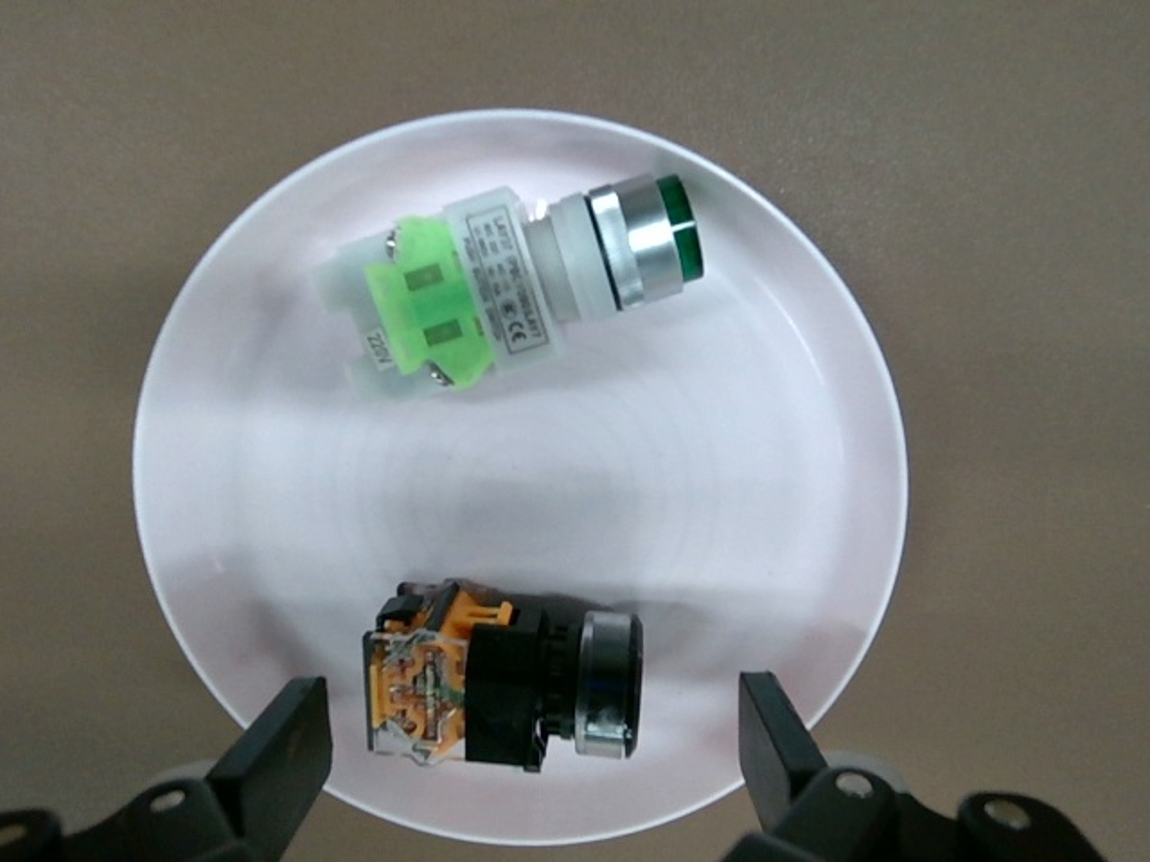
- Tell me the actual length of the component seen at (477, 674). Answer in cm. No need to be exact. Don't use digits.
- seven centimetres
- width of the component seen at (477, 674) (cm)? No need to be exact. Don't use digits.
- four centimetres
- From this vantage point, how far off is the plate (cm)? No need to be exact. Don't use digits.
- eighteen centimetres
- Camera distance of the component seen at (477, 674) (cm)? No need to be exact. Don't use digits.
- sixteen centimetres
